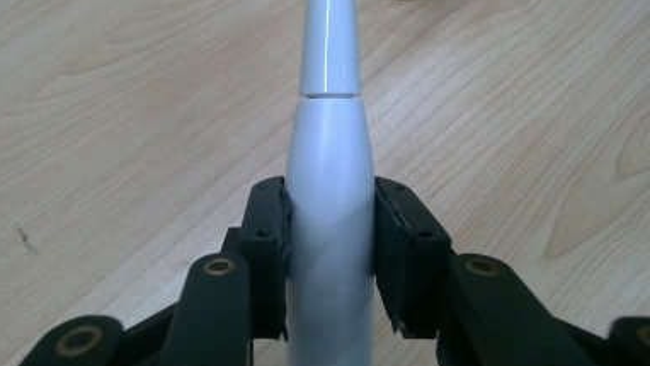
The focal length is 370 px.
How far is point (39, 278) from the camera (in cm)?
17.7
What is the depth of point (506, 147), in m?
0.18
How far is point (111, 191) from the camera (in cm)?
18.5
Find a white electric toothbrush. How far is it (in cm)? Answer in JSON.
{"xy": [330, 169], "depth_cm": 8.8}
